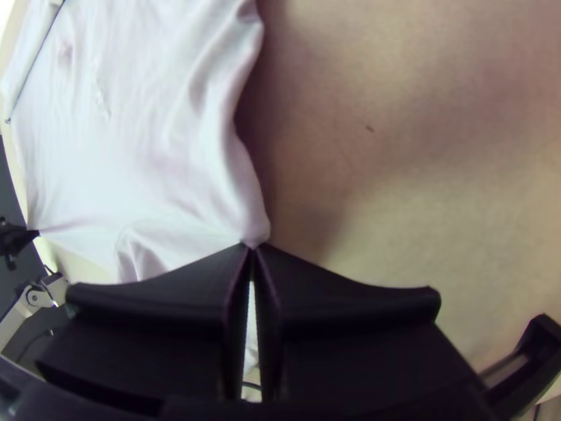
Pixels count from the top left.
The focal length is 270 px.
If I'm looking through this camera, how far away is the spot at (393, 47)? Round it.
about 9 cm
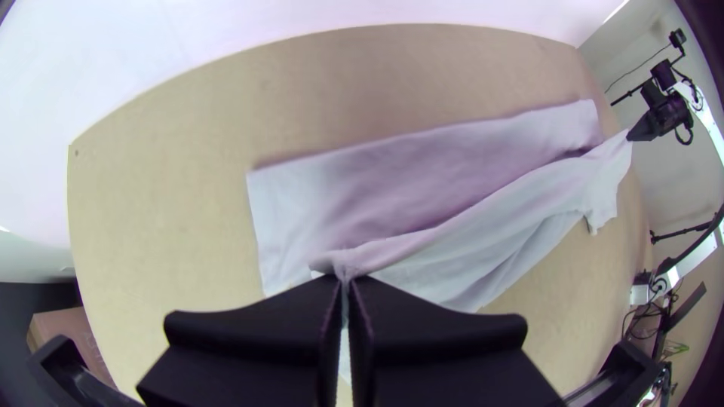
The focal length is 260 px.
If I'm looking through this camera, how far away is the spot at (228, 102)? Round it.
about 24 cm
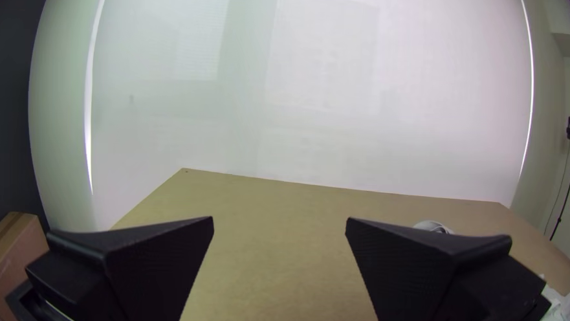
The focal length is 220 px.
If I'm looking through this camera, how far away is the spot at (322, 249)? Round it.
about 32 cm
